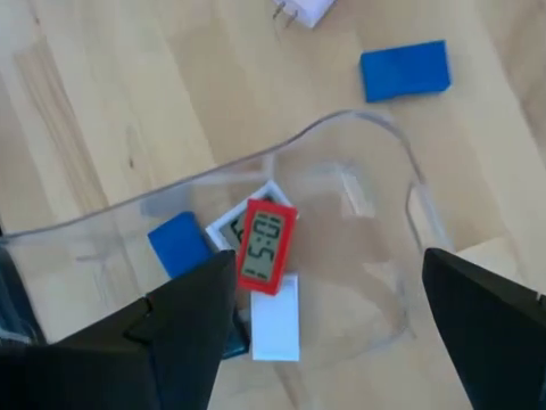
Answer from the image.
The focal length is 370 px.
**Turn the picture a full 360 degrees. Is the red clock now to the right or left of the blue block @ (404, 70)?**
Left

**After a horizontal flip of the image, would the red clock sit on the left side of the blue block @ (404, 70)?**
No

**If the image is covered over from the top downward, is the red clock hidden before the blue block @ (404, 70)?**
No

